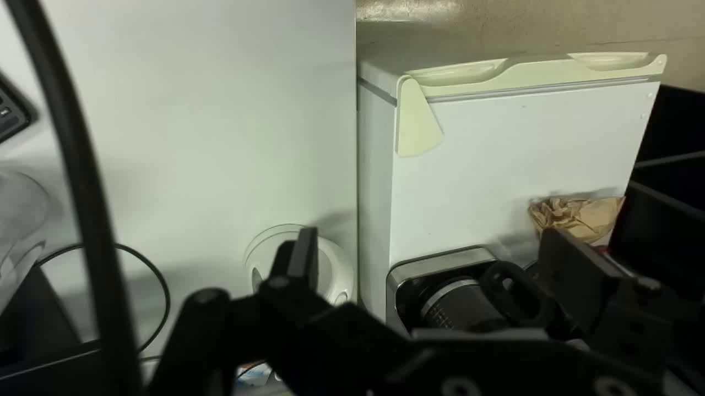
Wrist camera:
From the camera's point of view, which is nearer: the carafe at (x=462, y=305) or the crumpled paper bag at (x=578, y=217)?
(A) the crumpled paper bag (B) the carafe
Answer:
(B) the carafe
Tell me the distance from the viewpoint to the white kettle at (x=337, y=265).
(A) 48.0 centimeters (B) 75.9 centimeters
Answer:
(B) 75.9 centimeters
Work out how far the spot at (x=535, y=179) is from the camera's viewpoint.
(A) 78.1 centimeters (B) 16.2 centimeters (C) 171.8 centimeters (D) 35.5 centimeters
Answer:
(A) 78.1 centimeters
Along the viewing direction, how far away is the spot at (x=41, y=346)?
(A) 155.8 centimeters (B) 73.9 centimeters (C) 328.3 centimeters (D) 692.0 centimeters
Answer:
(B) 73.9 centimeters
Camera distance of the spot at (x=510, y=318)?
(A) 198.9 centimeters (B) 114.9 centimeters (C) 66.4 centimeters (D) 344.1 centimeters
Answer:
(C) 66.4 centimeters
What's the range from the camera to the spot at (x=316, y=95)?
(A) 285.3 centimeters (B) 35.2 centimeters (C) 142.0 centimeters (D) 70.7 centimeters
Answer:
(D) 70.7 centimeters
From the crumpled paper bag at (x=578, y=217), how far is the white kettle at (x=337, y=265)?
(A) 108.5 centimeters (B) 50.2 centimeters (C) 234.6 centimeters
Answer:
(B) 50.2 centimeters
